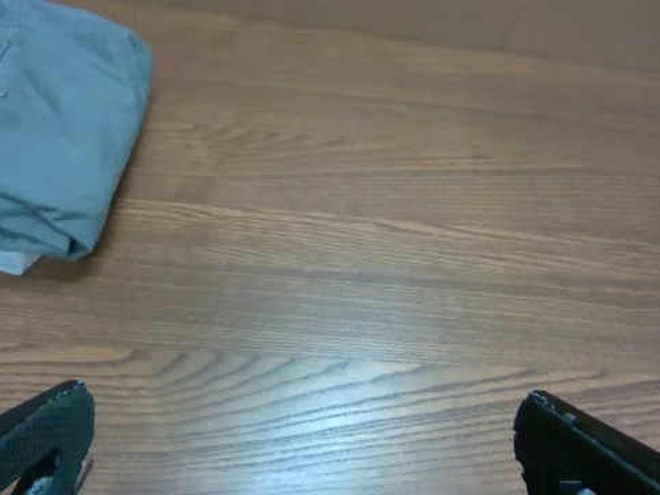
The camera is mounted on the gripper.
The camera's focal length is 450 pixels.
Q: How far is the grey cloth near (8,88) from the fingertips, broken down into sideways, up-down and forward-back?
A: left by 26.1 centimetres / up by 2.8 centimetres / forward by 33.6 centimetres
